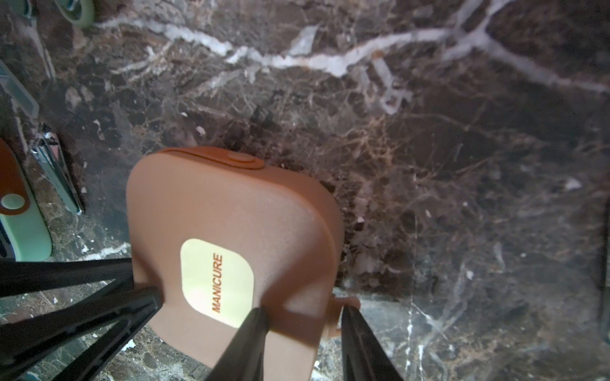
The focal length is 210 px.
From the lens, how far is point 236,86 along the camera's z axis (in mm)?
103

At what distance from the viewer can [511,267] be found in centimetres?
8.6

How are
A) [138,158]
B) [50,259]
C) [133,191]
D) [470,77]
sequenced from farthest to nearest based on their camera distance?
[50,259] → [138,158] → [133,191] → [470,77]

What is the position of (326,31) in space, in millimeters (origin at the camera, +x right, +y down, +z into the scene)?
(10, -61, 86)

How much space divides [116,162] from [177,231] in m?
0.085

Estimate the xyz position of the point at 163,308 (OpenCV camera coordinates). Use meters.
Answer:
(-0.076, 0.057, 0.116)

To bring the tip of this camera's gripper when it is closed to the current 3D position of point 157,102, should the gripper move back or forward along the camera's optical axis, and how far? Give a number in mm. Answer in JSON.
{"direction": "forward", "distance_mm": 24}

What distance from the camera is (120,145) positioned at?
0.136 m

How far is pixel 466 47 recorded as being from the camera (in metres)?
0.074

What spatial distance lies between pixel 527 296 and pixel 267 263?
0.352 ft

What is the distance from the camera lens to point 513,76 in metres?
0.072

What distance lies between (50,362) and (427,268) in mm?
429

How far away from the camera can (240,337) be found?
0.073m

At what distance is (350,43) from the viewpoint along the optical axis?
0.084 m

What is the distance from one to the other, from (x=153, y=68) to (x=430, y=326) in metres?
0.188

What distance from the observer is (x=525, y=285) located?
0.086m

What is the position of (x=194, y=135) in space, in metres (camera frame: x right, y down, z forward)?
(-0.059, -0.031, 0.117)

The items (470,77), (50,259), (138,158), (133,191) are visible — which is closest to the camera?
(470,77)

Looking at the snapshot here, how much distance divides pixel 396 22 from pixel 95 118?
177 mm

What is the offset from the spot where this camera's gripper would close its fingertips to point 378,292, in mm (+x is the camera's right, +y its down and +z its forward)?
(37, -6, 11)

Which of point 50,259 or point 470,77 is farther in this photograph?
point 50,259

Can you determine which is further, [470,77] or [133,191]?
[133,191]

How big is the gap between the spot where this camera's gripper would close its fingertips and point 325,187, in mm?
56

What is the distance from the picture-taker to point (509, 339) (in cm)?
9.3

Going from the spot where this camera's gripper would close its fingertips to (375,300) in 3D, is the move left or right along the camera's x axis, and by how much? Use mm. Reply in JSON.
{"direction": "right", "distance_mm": 37}

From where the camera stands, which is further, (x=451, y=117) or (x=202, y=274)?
(x=202, y=274)
